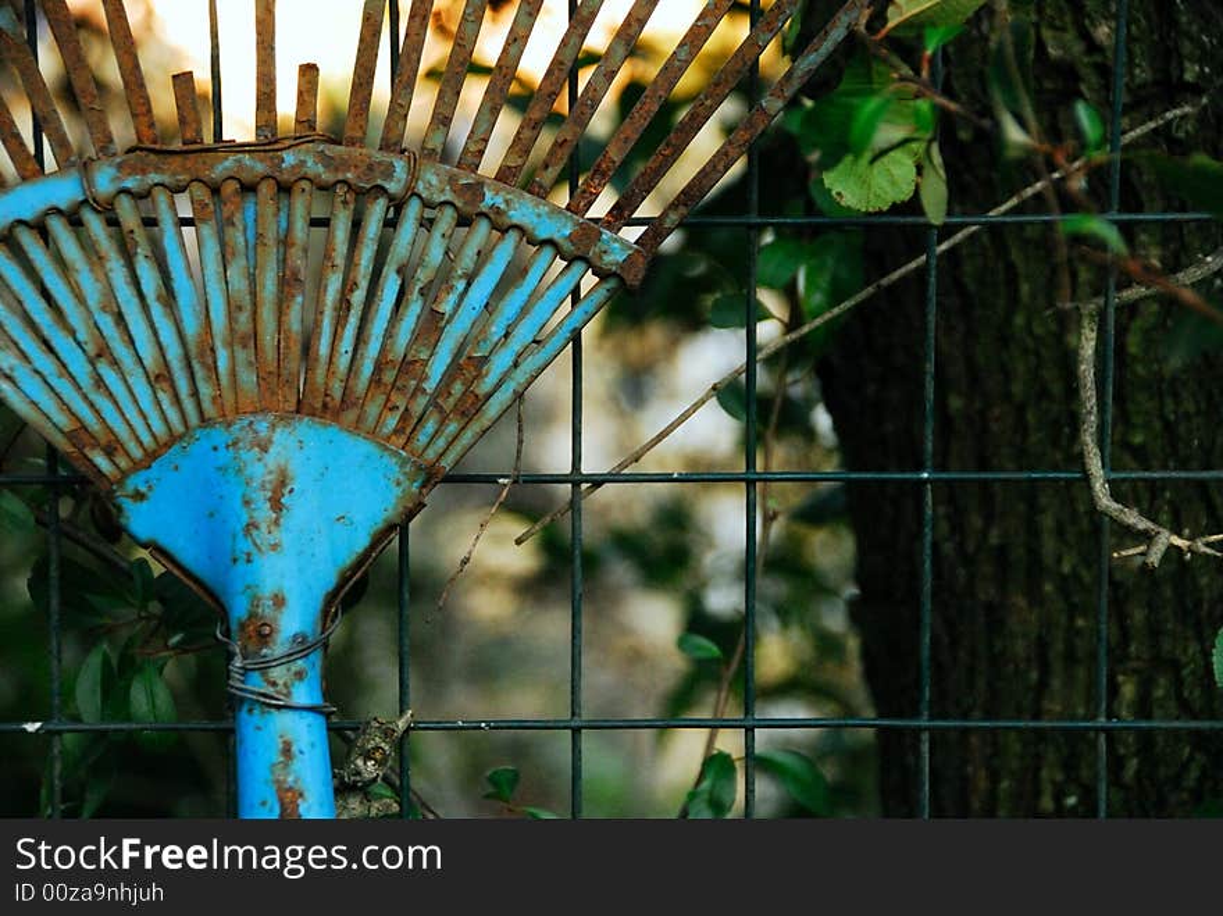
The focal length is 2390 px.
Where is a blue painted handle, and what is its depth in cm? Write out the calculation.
Location: (274, 567)
Opposite edges: (266, 414), (285, 815)
Size in pixels = sqrt((285 - 266)**2 + (815 - 414)**2) = 401 px
Real size ~ 11.3 cm
Depth = focal length * real size / size in pixels = 2390 * 11.3 / 401 = 67.3 cm
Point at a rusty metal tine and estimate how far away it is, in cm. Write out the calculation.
Location: (298, 248)
Opposite edges: (286, 409), (309, 64)
Size in pixels = sqrt((309 - 286)**2 + (409 - 64)**2) = 346 px
Real size ~ 9.9 cm
Depth = focal length * real size / size in pixels = 2390 * 9.9 / 346 = 68.4 cm
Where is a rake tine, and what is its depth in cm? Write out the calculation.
Location: (196, 306)
Opposite edges: (185, 72), (207, 417)
Size in pixels = sqrt((207 - 185)**2 + (417 - 72)**2) = 346 px
Real size ~ 9.8 cm
Depth = focal length * real size / size in pixels = 2390 * 9.8 / 346 = 67.7 cm
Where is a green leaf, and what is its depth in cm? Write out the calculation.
Location: (873, 181)
Opposite edges: (828, 188), (916, 174)
Size in pixels = sqrt((916 - 828)**2 + (188 - 174)**2) = 89 px
Real size ~ 2.6 cm
Depth = focal length * real size / size in pixels = 2390 * 2.6 / 89 = 69.8 cm
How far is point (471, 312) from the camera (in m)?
0.687
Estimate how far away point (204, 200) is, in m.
0.683
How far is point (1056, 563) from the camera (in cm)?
83.9
